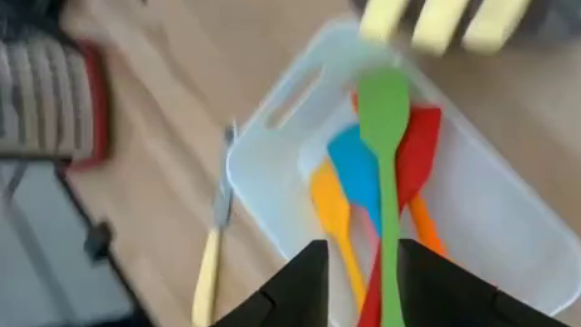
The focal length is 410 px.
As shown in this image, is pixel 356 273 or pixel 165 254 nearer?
pixel 356 273

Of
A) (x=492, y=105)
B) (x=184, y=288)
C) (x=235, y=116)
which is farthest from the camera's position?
(x=184, y=288)

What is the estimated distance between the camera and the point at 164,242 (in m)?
0.442

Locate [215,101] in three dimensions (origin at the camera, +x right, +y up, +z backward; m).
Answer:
(-0.068, 0.057, -0.383)

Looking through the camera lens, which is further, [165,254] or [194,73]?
[165,254]

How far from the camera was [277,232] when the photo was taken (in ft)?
0.896

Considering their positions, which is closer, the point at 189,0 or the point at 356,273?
the point at 356,273

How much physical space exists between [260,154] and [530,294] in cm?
18.9

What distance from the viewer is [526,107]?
0.243 metres

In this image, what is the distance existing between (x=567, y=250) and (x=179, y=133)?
0.342 metres

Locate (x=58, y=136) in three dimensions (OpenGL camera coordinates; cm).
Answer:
(-23.4, 2.7, -42.7)

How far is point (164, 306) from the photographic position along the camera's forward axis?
454 mm

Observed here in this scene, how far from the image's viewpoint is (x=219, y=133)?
0.384 metres

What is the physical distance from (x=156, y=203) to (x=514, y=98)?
1.166ft

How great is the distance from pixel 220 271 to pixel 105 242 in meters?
0.178

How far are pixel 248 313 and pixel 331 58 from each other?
0.694 feet

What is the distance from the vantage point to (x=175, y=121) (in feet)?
1.358

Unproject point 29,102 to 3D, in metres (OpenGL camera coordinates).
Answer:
(-0.246, 0.057, -0.402)

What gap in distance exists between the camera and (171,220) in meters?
0.432

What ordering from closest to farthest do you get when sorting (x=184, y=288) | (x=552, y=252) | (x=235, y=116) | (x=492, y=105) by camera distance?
(x=552, y=252), (x=492, y=105), (x=235, y=116), (x=184, y=288)

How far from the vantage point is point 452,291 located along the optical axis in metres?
0.070

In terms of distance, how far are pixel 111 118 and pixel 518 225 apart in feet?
1.382

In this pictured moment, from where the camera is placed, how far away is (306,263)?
8.5 cm
